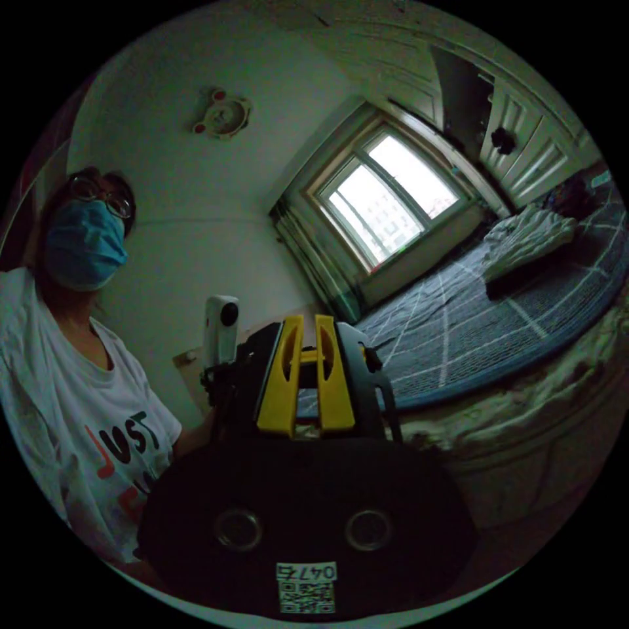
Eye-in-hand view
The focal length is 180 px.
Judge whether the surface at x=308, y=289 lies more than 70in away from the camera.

yes

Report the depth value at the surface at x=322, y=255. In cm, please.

approx. 314.0cm

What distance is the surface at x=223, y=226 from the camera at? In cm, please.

approx. 280.7cm

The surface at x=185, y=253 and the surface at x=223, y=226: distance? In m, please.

approx. 0.934m

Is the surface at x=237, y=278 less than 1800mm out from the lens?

no

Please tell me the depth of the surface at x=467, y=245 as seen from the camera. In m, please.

approx. 1.913m

